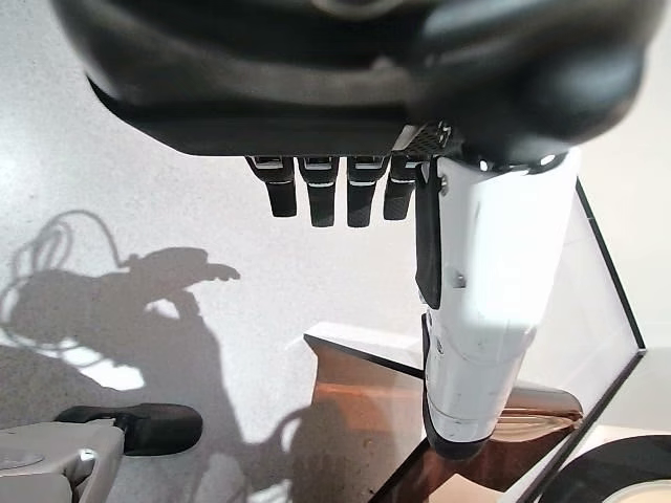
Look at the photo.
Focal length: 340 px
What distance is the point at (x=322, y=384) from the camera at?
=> 64 cm.
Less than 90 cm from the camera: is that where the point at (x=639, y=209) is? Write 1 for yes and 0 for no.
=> 0
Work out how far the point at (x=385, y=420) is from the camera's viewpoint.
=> 71 cm.
